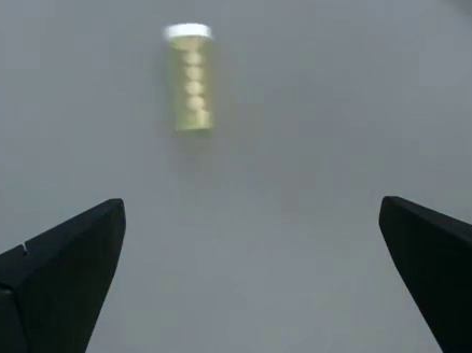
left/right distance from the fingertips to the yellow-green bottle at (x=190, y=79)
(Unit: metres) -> Left: 0.035 m.
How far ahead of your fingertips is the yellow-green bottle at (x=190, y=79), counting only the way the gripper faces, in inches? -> 5.2 in.
